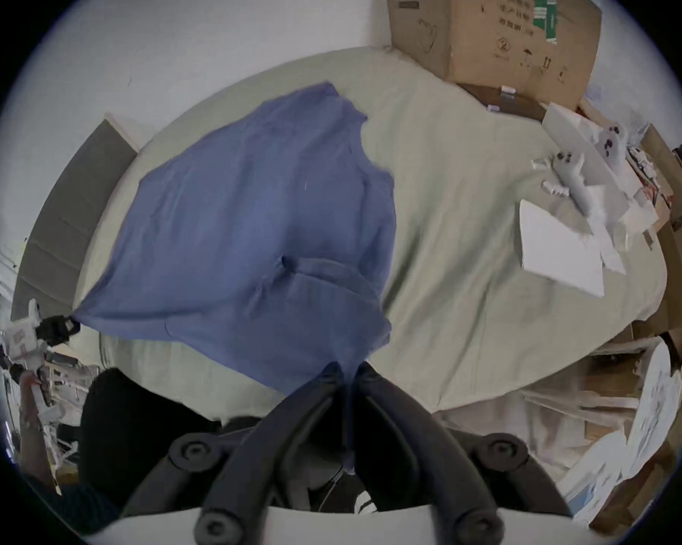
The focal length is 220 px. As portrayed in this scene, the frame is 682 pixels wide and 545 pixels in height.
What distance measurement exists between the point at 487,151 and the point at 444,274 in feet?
0.730

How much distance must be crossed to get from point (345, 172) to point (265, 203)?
107mm

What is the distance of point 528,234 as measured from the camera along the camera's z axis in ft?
0.586

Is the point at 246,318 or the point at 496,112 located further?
the point at 496,112

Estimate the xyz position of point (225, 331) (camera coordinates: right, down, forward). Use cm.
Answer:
(-11.9, 6.0, 19.6)

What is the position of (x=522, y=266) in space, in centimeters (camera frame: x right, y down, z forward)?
(18.7, -0.7, 17.1)

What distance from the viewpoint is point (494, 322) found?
0.526 feet

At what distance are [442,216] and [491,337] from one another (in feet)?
0.435

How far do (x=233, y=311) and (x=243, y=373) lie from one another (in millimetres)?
64

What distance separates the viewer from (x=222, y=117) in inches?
18.01

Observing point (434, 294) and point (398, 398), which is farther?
point (434, 294)

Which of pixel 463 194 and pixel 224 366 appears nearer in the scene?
pixel 224 366

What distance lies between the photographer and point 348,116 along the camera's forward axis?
307 millimetres

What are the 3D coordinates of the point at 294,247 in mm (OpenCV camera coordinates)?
(-49, -26, 222)

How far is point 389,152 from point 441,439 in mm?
302

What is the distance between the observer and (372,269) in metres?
0.201

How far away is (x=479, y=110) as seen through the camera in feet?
0.922

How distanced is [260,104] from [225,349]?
1.900 feet

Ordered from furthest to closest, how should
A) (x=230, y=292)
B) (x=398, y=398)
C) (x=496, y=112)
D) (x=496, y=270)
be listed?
(x=496, y=112), (x=230, y=292), (x=496, y=270), (x=398, y=398)

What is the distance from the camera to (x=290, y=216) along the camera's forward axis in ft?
0.774

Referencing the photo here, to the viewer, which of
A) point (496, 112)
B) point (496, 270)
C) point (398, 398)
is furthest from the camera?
point (496, 112)

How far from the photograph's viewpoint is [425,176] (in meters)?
0.233

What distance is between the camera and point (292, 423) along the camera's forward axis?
0.191 ft
